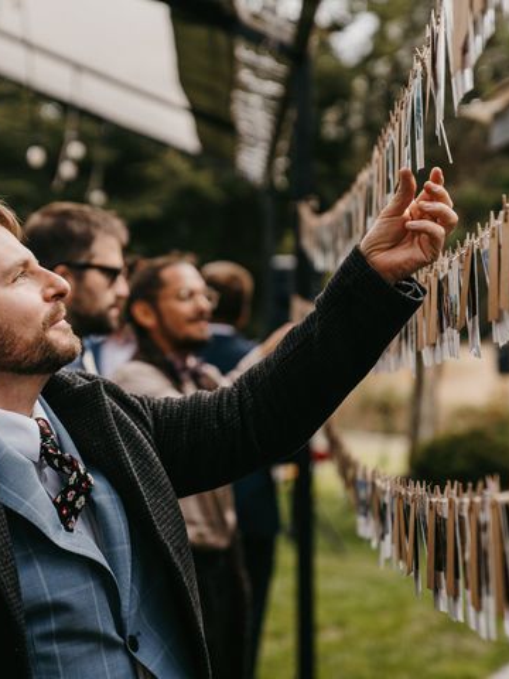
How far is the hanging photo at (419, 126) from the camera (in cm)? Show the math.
Edges: (417, 69), (419, 171)
Real size ≈ 16.7 cm
Size in pixels = sqrt((419 - 417)^2 + (171 - 69)^2) = 102 px
Focal length ≈ 980 px
Depth = focal length * real size / size in pixels = 980 * 16.7 / 102 = 160.5 cm
